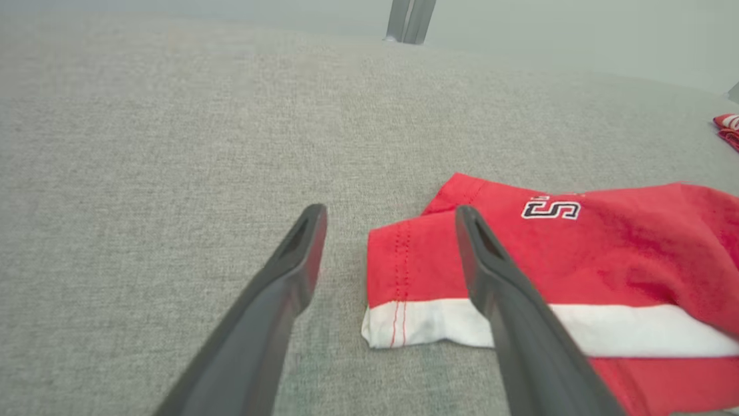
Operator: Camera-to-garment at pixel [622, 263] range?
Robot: 14.8 centimeters
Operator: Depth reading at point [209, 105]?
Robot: 21.4 centimeters
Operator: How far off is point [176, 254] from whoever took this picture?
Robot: 15.2 centimeters
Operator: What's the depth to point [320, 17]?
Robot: 58.2 centimeters
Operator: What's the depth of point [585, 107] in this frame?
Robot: 30.8 centimeters
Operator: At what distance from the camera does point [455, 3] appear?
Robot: 58.1 centimeters
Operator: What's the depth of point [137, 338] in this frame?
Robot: 13.1 centimeters
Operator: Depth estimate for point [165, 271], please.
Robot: 14.7 centimeters
